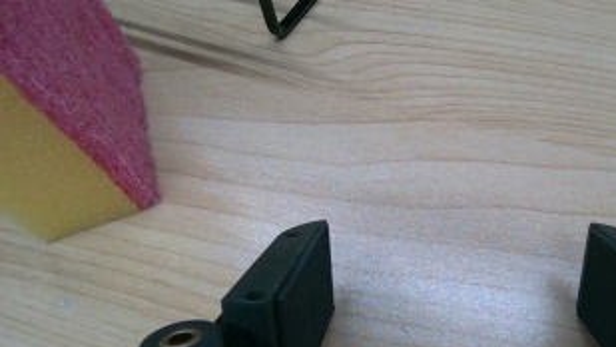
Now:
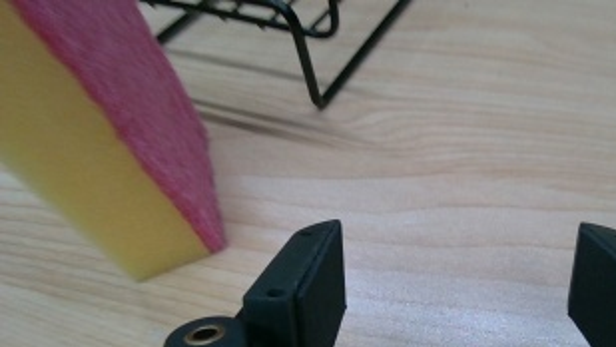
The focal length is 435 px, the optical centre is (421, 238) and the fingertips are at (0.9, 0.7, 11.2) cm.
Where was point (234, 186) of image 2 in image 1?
[171, 128]
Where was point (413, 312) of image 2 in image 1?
[382, 284]
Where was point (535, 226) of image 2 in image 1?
[526, 186]
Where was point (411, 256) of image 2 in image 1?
[381, 217]
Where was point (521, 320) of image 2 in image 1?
[507, 296]
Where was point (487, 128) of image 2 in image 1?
[475, 69]
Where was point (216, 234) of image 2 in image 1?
[147, 188]
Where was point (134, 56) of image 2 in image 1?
out of view
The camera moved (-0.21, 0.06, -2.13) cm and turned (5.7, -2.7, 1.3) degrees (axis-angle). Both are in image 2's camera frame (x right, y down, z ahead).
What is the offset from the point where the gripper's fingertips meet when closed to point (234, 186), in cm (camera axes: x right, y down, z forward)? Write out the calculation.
Match in image 1: (171, 128)
Lens distortion: small
With the camera's turn undone = (171, 128) rotated by (-5.7, 2.7, -1.3) degrees = (200, 180)
Shift in x = 200 - 234 = -34 px
Pixels from centre = 200 - 421 = -221 px
Depth = (focal length · move right - pixels from centre · move ahead) / shift = (435 · (-0.21) - (-221) · (-2.13)) / (-34) = (-91.35 - 470.73) / (-34) = -562.08 / (-34) = 16.5 cm
Right of the camera = (x - centre x) · depth / focal length = (234 - 421) · 16.5 / 435 = -7.1 cm
Down from the camera = (y - centre y) · depth / focal length = (186 - 238) · 16.5 / 435 = -2.0 cm
From the fingertips = (right, down, depth) - fingertips = (-7.1, -2.0, 16.5) - (0.9, 0.7, 11.2) = (-8.0, -2.7, 5.3) cm
Would the fingertips close on that exact spot? no
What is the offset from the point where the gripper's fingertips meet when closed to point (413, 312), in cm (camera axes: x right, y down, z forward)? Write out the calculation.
Match in image 1: (382, 284)
Lens distortion: small
With the camera's turn undone = (382, 284) rotated by (-5.7, 2.7, -1.3) degrees = (404, 329)
Shift in y = 329 - 312 = 17 px
Pixels from centre = 329 - 238 = 91 px
Depth = (focal length · move down - pixels from centre · move ahead) / shift = (435 · 0.06 - 91 · (-2.13)) / 17 = (26.1 - (-193.83)) / 17 = 219.93 / 17 = 12.9 cm
Right of the camera = (x - centre x) · depth / focal length = (413 - 421) · 12.9 / 435 = -0.2 cm
Down from the camera = (y - centre y) · depth / focal length = (312 - 238) · 12.9 / 435 = 2.2 cm
From the fingertips = (right, down, depth) - fingertips = (-0.2, 2.2, 12.9) - (0.9, 0.7, 11.2) = (-1.1, 1.5, 1.7) cm
Would the fingertips close on that exact spot? no
